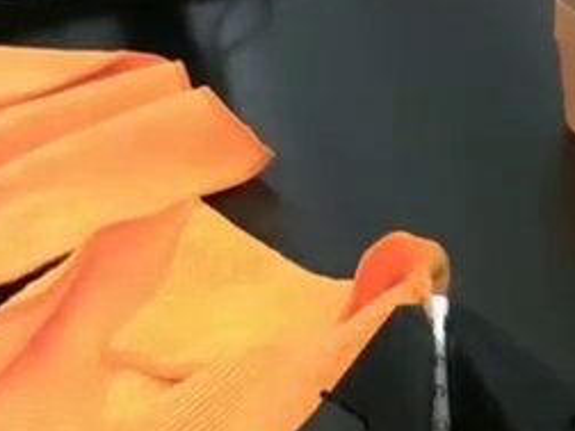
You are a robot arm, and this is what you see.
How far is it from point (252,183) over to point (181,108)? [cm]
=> About 5.3 centimeters
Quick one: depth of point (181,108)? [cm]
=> About 37.0 centimeters
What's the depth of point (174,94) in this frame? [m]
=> About 0.378 meters
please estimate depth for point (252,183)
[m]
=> About 0.358 meters
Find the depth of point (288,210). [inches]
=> About 13.3 inches
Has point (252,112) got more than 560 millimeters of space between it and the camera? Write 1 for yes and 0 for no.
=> 0
